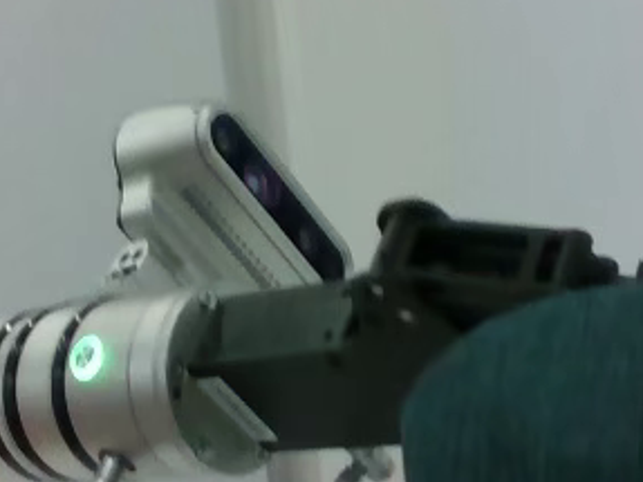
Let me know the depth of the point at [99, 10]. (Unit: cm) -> 147.4
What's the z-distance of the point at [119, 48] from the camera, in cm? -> 147.6
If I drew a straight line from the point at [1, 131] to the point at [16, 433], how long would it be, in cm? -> 107.0
